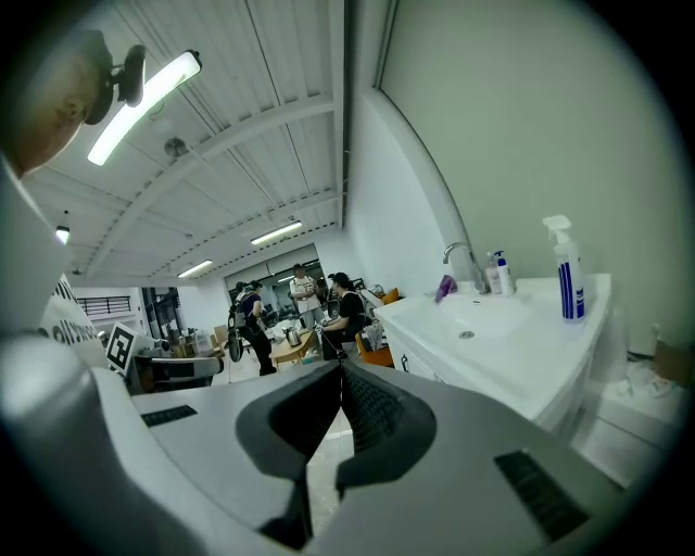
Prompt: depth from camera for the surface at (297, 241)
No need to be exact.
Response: The depth is 433 cm.

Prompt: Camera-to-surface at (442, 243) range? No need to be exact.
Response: Roughly 90 cm.

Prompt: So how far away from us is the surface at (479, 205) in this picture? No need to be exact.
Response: The camera is 70 cm from the surface at (479, 205).

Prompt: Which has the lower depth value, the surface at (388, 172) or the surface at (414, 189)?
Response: The surface at (414, 189) sits closer.

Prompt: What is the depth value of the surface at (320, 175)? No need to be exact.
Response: About 246 cm from the camera.

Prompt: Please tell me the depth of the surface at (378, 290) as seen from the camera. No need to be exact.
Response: It's roughly 280 cm from the lens.

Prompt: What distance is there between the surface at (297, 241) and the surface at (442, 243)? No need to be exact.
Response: They're about 402 cm apart.

